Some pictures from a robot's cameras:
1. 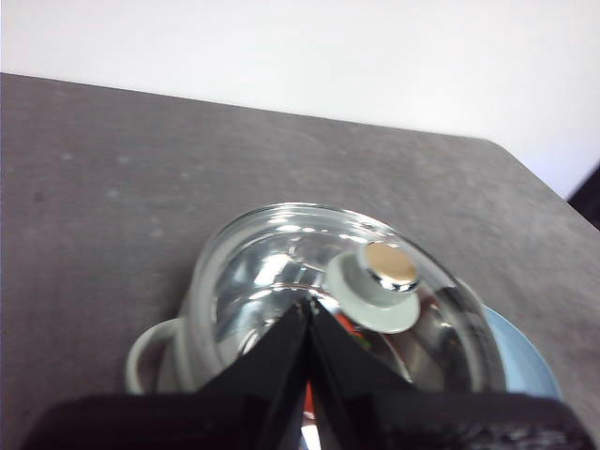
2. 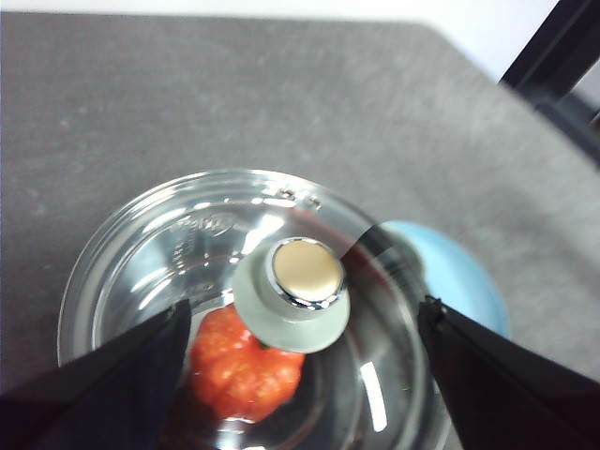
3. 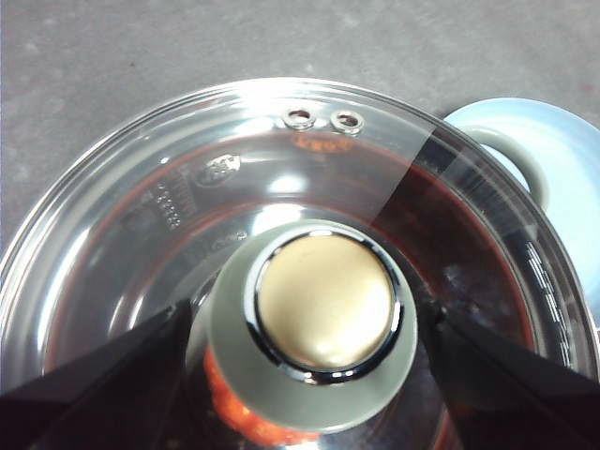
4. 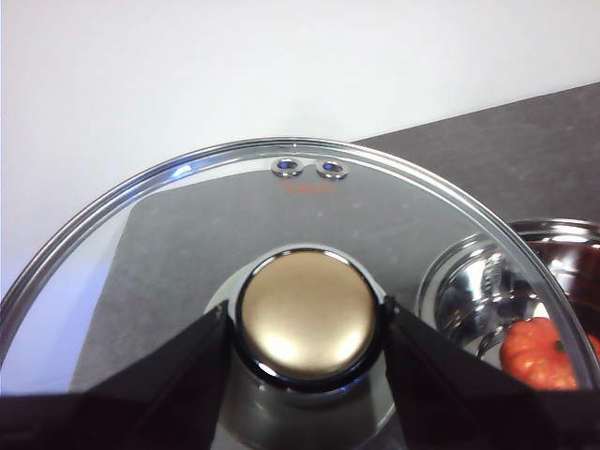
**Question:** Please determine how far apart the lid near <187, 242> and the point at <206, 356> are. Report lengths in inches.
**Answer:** It comes to 23 inches.

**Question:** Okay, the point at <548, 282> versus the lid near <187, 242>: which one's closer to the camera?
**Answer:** Going with the point at <548, 282>.

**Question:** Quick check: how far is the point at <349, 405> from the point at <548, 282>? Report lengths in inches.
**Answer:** I'd say 5 inches.

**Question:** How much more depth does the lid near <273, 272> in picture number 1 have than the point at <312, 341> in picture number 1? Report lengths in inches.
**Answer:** The lid near <273, 272> in picture number 1 is farther by 10 inches.

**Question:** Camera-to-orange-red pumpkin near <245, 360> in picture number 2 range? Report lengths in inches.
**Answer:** Roughly 11 inches.

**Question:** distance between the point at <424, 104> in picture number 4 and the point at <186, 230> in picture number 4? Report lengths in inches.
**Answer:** Best guess: 20 inches.

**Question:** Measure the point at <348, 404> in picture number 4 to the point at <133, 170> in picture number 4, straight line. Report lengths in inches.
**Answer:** About 31 inches apart.

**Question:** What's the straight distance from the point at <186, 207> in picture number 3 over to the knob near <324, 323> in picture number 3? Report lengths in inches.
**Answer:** About 5 inches, straight-line.

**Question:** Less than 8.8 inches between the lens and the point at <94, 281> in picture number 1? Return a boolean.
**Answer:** False

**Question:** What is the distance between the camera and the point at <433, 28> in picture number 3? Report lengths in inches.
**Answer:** Maybe 17 inches.

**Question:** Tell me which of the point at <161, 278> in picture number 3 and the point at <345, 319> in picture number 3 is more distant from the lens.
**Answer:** The point at <161, 278> in picture number 3, by depth.

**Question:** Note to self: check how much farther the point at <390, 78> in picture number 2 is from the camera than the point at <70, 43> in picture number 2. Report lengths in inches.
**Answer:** Estimated 9 inches.

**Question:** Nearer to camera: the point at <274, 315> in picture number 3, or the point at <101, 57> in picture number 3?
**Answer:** The point at <274, 315> in picture number 3, by the look of it.

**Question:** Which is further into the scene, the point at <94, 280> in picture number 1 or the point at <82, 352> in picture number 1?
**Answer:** The point at <94, 280> in picture number 1 is farther.

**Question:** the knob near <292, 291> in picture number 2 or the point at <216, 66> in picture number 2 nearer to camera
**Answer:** The knob near <292, 291> in picture number 2, by the look of it.

